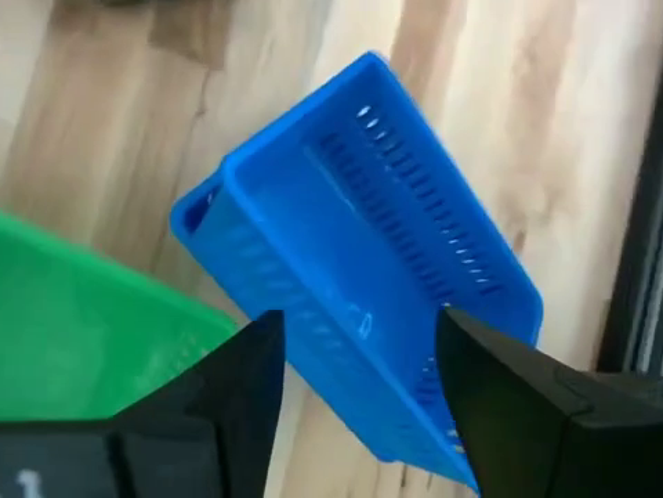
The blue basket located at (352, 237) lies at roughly 10.3 in from the camera.
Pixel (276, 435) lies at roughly 10.1 in from the camera.
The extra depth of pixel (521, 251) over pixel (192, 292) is 3.5 in.
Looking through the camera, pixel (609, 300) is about 14.1 in away.
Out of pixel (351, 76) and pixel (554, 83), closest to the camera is pixel (351, 76).
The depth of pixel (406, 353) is 10.7 in.
